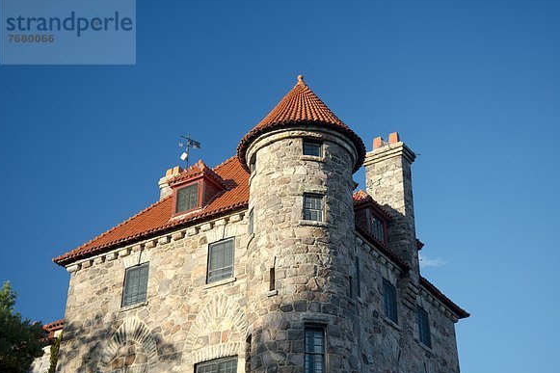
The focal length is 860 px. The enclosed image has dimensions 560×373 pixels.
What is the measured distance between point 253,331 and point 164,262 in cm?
557

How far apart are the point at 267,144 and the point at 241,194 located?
2.80 metres

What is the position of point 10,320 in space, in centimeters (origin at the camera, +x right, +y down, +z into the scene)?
(-866, 430, 2747)

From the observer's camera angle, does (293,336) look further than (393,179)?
No

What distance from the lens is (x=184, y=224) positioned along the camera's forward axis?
2892 centimetres

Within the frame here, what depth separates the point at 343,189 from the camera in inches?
1064

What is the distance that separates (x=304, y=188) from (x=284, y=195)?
2.08ft

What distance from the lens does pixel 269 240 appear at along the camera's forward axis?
25.5 metres

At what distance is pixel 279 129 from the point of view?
27093mm

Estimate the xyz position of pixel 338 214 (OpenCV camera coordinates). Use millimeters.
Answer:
(1805, 858, 26267)

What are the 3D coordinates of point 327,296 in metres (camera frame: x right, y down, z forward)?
(1.35, 3.15, 24.52)

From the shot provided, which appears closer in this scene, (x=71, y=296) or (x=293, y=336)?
(x=293, y=336)

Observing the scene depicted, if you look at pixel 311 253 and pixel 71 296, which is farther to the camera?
pixel 71 296

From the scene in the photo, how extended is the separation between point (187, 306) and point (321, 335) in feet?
17.5

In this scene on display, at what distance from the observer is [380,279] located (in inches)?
1152

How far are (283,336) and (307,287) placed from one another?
1600 mm

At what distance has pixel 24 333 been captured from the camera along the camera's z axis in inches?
1079

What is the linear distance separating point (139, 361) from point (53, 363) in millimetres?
3867

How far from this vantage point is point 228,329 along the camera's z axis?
1032 inches

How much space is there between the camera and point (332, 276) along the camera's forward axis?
2494 cm

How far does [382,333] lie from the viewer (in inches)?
1108
